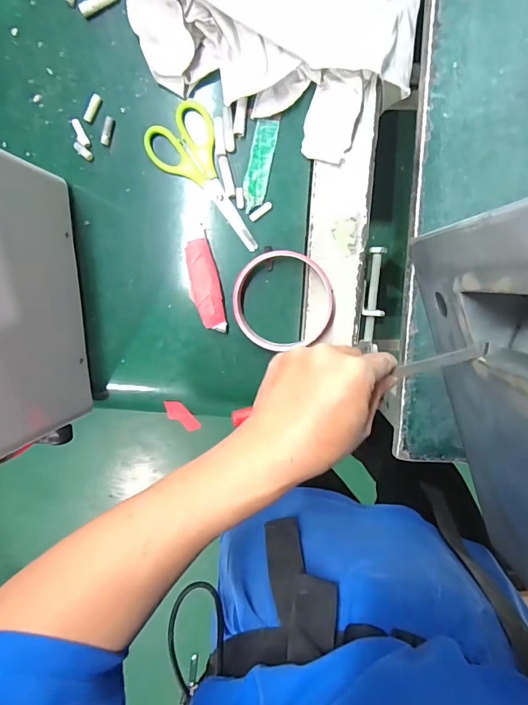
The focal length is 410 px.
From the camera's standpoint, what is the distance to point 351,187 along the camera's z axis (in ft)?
1.12

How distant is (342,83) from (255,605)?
0.42 meters

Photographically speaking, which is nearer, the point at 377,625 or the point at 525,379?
the point at 525,379

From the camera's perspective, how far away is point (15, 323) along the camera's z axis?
28.4 cm

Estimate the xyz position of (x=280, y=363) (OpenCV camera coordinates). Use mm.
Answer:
(10, 7, 246)

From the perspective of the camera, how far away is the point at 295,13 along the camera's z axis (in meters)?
0.29

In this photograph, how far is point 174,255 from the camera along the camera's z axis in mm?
363

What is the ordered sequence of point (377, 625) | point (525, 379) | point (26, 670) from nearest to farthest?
point (26, 670)
point (525, 379)
point (377, 625)

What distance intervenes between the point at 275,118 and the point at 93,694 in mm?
402

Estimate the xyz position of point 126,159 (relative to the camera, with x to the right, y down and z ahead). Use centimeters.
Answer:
(-11.9, -16.8, 35.5)

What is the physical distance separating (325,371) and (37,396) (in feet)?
0.72

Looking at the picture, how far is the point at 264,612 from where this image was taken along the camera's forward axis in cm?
32.8

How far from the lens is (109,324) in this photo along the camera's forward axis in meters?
0.38

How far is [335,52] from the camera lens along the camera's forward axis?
0.987 ft

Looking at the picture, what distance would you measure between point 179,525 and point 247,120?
31.3cm

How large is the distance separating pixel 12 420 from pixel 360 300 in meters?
0.28

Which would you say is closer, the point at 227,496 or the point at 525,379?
the point at 227,496

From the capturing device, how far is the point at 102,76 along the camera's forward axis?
34.7cm

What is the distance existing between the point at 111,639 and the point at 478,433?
0.29m

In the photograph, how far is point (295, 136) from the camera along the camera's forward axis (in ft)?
1.12

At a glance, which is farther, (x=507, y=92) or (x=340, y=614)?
(x=507, y=92)

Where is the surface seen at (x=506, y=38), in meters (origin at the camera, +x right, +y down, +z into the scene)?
(0.198, -0.256, 0.334)

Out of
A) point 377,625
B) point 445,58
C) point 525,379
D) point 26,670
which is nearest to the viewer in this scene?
point 26,670
